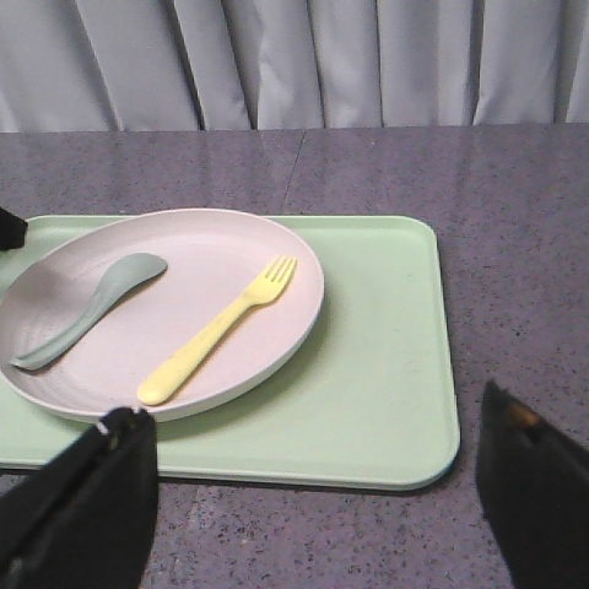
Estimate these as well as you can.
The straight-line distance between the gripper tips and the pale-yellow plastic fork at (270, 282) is 34 centimeters.
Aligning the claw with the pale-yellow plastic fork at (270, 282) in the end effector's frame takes 3 centimeters left and 9 centimeters down.
